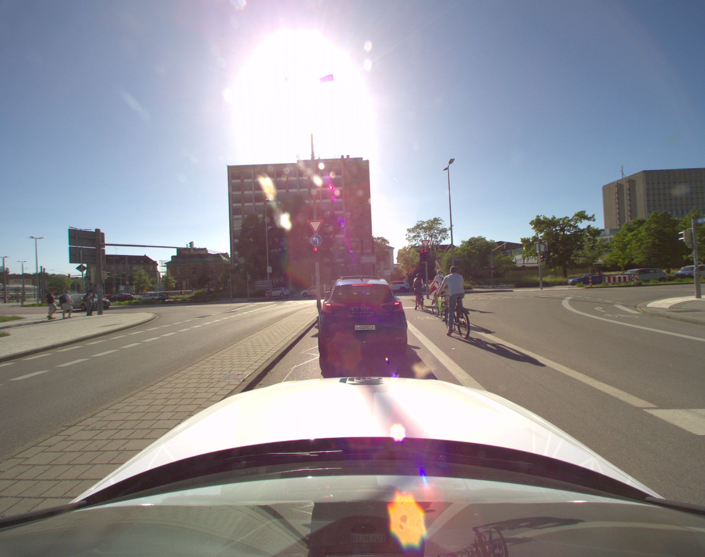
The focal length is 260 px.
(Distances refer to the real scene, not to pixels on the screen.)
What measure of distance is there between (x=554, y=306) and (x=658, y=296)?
614 cm

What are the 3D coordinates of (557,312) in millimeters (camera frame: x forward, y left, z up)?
(10420, -7903, -1399)

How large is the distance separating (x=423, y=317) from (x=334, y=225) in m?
47.7

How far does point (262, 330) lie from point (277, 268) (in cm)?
4683

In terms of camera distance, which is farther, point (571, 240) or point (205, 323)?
point (571, 240)

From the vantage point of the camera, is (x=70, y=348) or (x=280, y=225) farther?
(x=280, y=225)

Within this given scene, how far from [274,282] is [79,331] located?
57.7 meters

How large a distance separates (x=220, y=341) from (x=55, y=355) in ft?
13.4

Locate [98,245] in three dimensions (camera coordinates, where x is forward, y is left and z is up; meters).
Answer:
(19.20, 18.85, 2.25)

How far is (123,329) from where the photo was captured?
10.6m

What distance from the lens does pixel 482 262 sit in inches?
1609

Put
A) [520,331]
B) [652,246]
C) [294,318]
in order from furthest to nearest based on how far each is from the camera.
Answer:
[652,246], [294,318], [520,331]

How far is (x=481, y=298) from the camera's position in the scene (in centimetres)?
1633

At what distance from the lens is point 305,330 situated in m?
7.42

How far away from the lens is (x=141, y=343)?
732 cm

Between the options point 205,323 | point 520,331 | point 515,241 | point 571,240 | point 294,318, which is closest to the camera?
point 520,331

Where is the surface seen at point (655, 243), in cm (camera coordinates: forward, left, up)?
(4575, -5165, 581)

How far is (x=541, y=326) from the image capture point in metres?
7.89

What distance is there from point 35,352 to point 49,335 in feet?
13.2

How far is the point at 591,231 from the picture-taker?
139 feet

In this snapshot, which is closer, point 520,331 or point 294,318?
point 520,331

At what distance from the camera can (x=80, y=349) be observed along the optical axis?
23.2 ft

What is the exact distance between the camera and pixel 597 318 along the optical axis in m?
8.92
